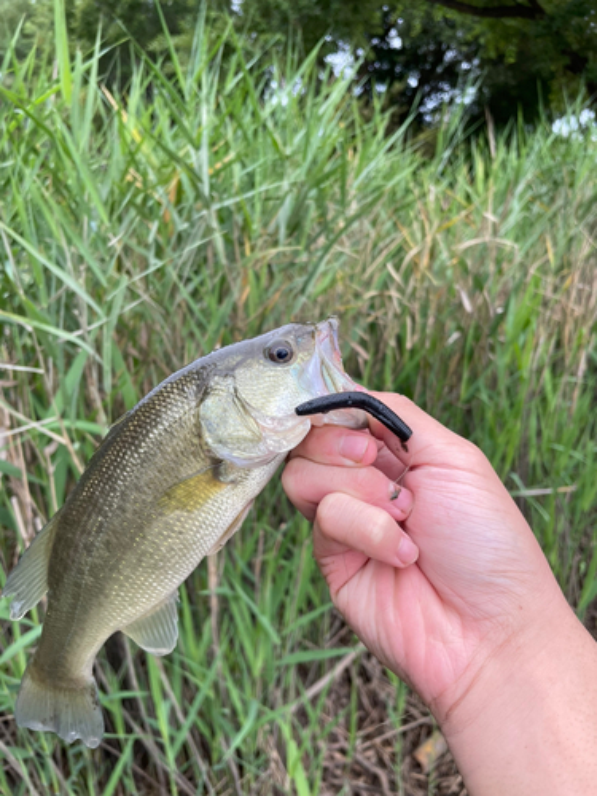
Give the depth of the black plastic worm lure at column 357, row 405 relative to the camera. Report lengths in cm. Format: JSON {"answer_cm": 44.2}
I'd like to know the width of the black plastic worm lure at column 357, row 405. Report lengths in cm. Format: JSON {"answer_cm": 0.8}
